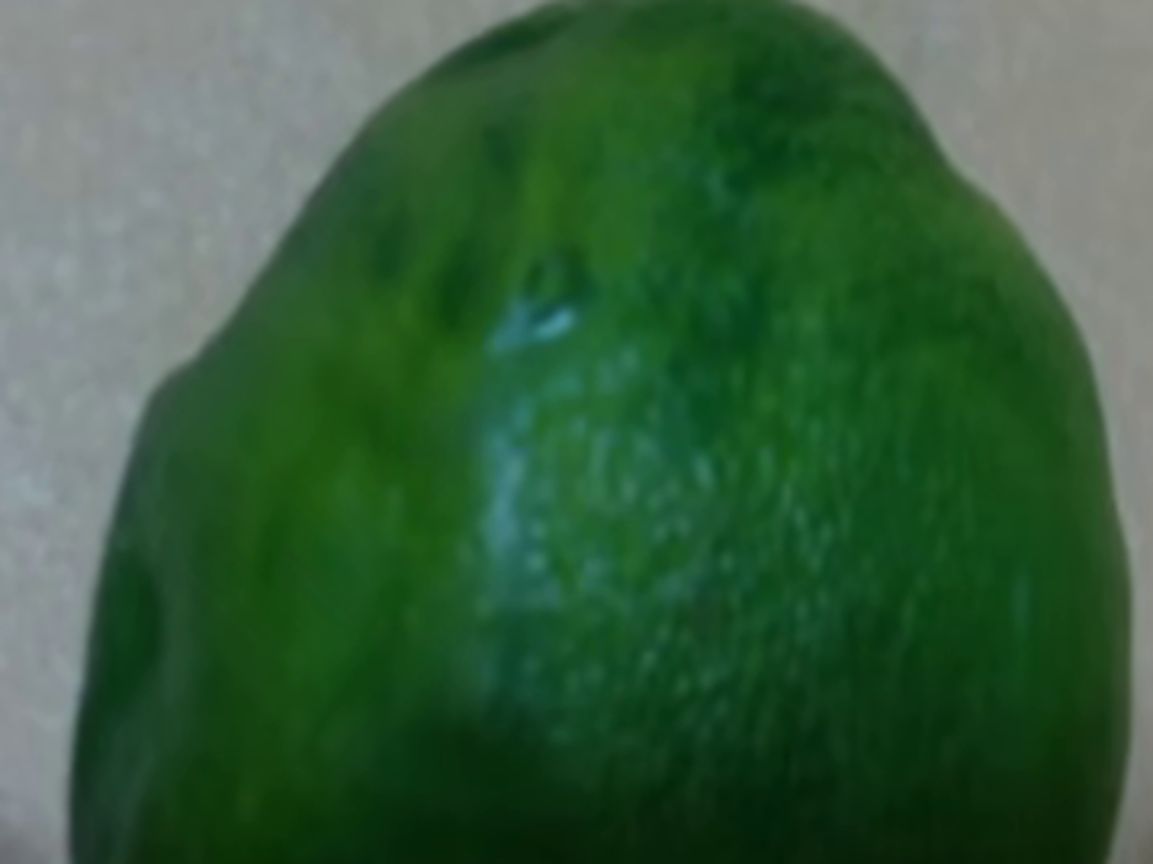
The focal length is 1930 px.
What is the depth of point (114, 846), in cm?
10.4
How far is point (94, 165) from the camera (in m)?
0.145
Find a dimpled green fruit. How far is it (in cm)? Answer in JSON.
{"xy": [602, 724], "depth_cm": 9.1}
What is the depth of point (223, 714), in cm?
9.7
